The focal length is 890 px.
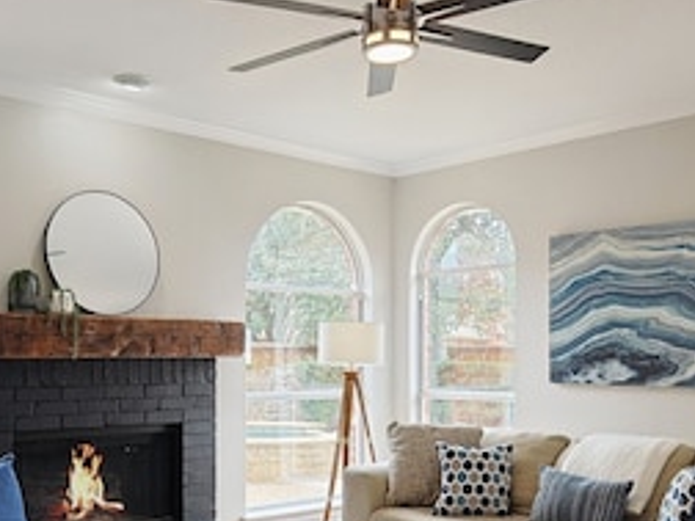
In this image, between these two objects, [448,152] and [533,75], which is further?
[448,152]

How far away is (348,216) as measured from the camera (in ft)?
20.6

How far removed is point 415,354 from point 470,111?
195 cm

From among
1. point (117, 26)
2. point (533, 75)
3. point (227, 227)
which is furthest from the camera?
point (227, 227)

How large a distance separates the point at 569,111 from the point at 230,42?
2207mm

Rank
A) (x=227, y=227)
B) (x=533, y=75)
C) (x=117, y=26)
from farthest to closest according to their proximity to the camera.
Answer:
1. (x=227, y=227)
2. (x=533, y=75)
3. (x=117, y=26)

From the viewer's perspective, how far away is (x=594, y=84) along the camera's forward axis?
481 centimetres

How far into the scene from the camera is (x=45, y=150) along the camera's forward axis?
462 centimetres

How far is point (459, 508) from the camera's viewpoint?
175 inches

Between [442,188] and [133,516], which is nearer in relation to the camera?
[133,516]

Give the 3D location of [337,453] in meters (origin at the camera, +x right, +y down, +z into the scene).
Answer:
(-0.08, 1.26, 5.67)

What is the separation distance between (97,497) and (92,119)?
2103 mm

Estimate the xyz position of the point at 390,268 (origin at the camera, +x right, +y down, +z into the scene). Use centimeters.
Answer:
(28, 8, 653)

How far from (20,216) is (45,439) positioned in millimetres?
1182

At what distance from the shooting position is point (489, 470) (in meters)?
4.53

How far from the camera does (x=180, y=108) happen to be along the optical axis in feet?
16.5

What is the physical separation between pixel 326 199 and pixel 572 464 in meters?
2.55

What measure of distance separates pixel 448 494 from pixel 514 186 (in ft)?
7.46

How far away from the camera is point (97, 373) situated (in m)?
4.66

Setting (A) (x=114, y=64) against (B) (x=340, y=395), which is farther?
(B) (x=340, y=395)

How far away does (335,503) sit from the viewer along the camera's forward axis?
595 cm

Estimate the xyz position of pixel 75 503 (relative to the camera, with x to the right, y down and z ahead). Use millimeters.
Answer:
(-1496, 1332, 4618)

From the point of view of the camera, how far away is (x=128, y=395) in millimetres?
4784
